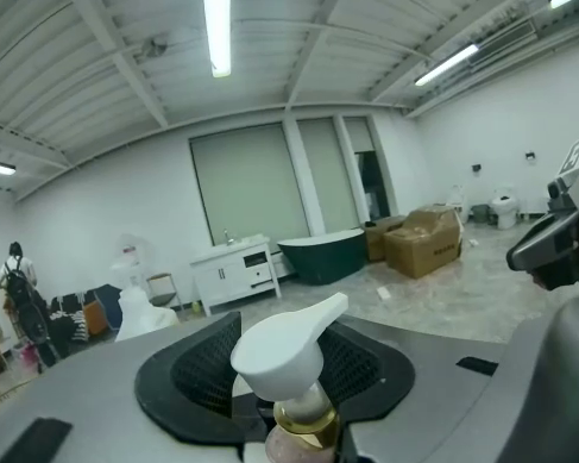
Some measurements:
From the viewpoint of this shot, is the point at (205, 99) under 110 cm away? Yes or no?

No

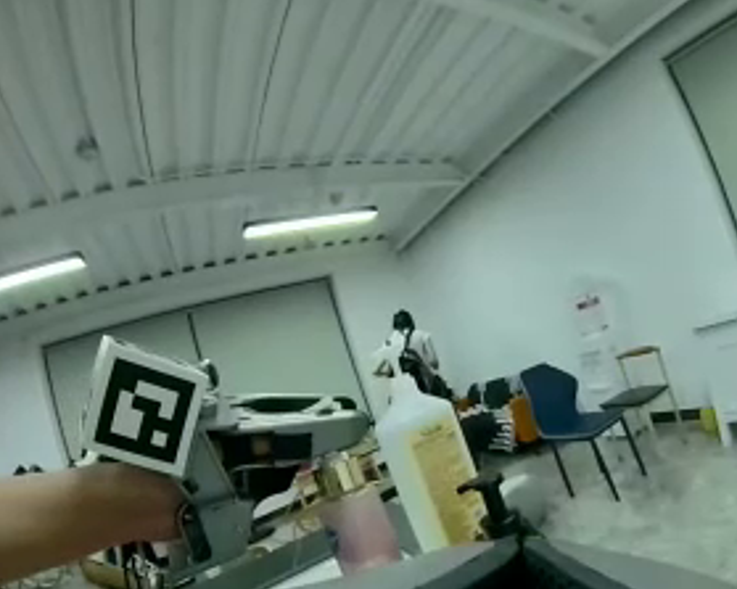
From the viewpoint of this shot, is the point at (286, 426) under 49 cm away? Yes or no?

Yes

